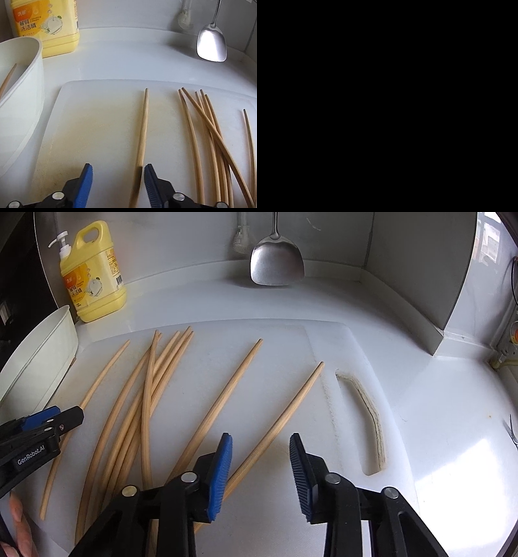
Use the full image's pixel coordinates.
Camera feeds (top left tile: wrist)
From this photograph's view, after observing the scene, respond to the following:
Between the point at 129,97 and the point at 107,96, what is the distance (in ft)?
0.091

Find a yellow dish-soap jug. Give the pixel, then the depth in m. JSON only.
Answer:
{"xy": [44, 16], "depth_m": 0.230}

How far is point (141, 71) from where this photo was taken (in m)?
0.262

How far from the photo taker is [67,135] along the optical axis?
0.473 ft

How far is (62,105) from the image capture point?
6.92 inches

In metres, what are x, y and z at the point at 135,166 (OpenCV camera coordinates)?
(0.006, 0.056, 0.126)

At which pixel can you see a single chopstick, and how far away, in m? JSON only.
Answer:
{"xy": [141, 135], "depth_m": 0.150}

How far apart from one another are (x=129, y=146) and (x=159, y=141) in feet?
0.104

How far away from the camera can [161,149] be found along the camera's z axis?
140mm

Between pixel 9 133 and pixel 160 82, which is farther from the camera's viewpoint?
pixel 160 82

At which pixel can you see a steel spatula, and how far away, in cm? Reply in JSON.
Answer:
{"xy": [212, 42], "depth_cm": 31.5}

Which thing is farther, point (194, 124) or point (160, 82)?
point (160, 82)

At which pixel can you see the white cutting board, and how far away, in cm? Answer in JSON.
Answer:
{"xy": [98, 113], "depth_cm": 16.9}

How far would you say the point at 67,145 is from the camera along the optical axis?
135 mm

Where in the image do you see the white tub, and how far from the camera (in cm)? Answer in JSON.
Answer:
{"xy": [30, 104], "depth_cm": 12.8}

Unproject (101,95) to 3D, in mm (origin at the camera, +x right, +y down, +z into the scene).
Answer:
(-34, -11, 191)

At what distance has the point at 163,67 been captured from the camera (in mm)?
282

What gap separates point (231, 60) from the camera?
1.318 feet

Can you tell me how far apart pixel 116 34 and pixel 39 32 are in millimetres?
190

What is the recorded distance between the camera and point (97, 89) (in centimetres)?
20.0

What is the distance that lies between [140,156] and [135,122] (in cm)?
4.2
